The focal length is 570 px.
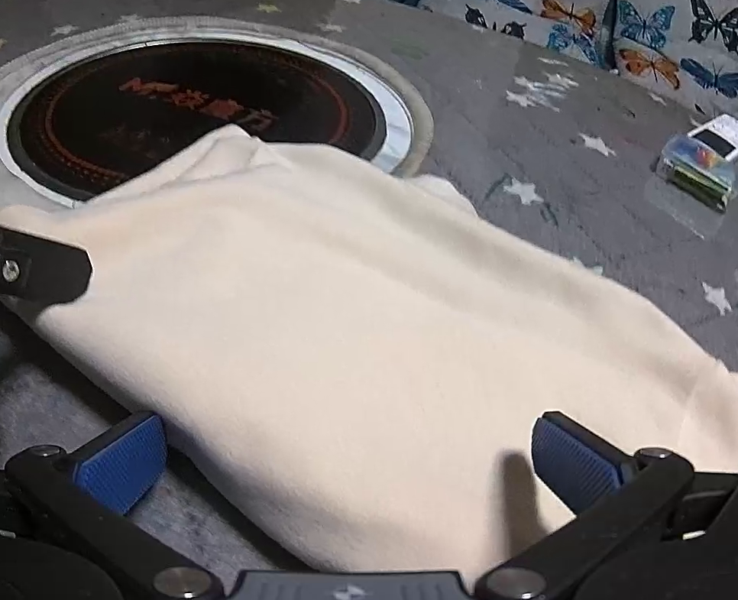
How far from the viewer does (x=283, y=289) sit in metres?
0.185

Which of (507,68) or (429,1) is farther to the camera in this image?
(429,1)

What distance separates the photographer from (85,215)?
182 millimetres

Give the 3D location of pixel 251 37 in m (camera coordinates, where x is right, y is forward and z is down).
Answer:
(-0.094, 0.418, -0.212)

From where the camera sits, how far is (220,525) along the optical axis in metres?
0.146

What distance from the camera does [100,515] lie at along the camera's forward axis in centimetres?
6.9

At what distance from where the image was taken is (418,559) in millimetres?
123

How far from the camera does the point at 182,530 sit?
0.467ft

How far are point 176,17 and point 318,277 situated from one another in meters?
0.369

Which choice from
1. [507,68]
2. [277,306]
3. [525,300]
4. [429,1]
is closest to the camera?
[277,306]

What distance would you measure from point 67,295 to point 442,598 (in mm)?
144

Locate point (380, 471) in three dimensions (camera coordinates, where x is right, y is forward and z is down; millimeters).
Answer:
(3, 136, 42)

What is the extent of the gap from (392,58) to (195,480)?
0.370 m

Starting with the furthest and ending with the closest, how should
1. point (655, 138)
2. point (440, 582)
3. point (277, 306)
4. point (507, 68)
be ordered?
1. point (507, 68)
2. point (655, 138)
3. point (277, 306)
4. point (440, 582)

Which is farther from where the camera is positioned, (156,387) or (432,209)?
(432,209)

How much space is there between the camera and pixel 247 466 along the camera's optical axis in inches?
5.44

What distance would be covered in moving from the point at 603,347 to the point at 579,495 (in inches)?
3.97

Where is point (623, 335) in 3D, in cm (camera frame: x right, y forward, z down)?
(9.6, 19.8, 1.4)

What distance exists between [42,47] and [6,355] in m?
0.315

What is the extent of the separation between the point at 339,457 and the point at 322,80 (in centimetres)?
30.8

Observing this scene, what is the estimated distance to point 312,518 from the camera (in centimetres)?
12.9

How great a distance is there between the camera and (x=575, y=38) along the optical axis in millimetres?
1548

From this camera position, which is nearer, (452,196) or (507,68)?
(452,196)
